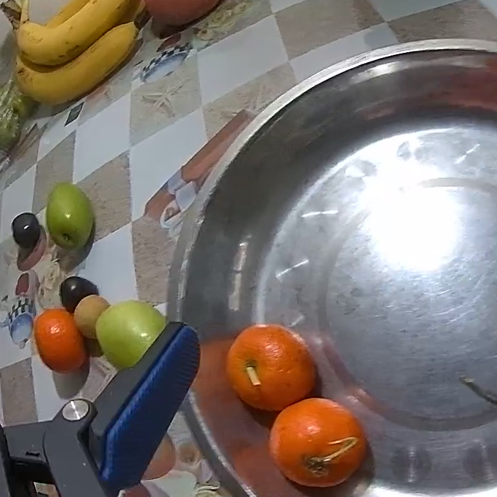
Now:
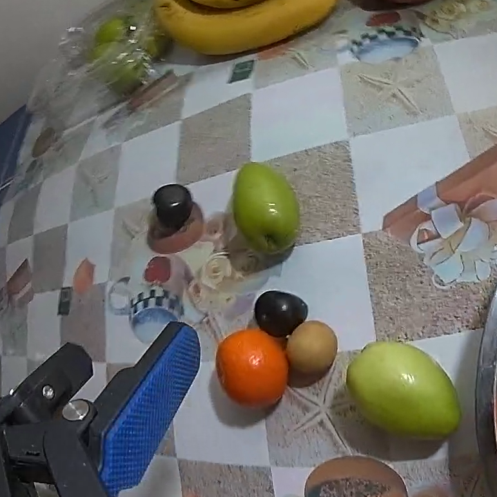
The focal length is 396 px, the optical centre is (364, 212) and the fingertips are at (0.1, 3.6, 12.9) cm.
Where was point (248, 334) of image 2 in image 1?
[51, 311]
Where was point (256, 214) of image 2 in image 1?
[55, 219]
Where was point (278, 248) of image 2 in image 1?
[75, 244]
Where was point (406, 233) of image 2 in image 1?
[158, 214]
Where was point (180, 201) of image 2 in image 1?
[28, 225]
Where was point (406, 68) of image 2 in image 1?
[174, 78]
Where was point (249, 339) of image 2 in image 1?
[49, 314]
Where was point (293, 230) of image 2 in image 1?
[86, 228]
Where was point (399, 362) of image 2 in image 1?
[131, 317]
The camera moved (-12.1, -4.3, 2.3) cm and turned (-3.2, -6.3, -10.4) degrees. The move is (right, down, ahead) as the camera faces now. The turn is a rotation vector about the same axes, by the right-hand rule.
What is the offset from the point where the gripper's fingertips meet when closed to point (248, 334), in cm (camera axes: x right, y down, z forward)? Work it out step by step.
Match in image 1: (51, 311)
Lens distortion: too large to triangulate
Estimated depth ≈ 17.9 cm
Right of the camera ≈ -5.6 cm
Down from the camera ≈ 5.9 cm
From the fingertips = (right, down, depth) − fingertips = (-5.6, 5.9, 17.9) − (0.1, 3.6, 12.9) = (-5.7, 2.3, 5.0) cm
Between the fingers? no
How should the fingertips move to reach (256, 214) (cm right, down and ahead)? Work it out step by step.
Match in image 1: (55, 219)
Lens distortion: too large to triangulate
Estimated depth ≈ 19.9 cm
Right of the camera ≈ -5.6 cm
Down from the camera ≈ 0.1 cm
From the fingertips = (right, down, depth) − fingertips = (-5.6, 0.1, 19.9) − (0.1, 3.6, 12.9) = (-5.7, -3.5, 7.0) cm
Between the fingers? no
